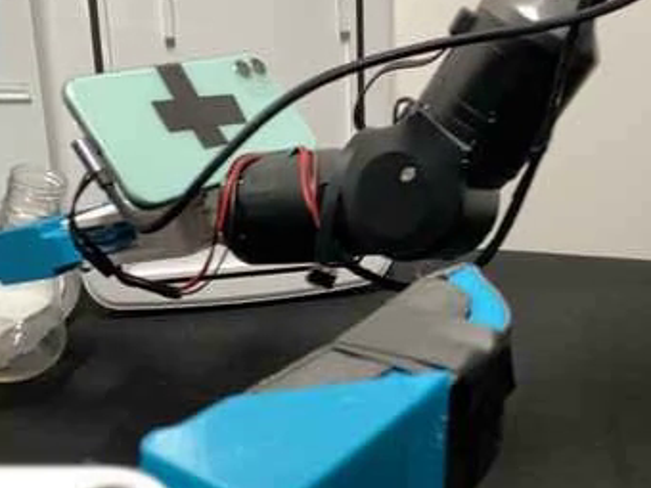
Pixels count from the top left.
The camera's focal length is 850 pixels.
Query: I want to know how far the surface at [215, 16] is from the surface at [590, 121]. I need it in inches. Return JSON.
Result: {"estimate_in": 14.9}
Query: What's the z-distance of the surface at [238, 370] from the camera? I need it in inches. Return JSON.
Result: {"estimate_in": 24.6}
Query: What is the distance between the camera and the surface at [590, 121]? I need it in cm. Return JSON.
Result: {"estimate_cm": 81.9}
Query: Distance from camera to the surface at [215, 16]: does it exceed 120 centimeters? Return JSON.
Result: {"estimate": false}
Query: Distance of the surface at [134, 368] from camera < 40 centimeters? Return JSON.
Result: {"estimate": false}
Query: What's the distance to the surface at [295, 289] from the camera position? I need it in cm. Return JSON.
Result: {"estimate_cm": 74.6}
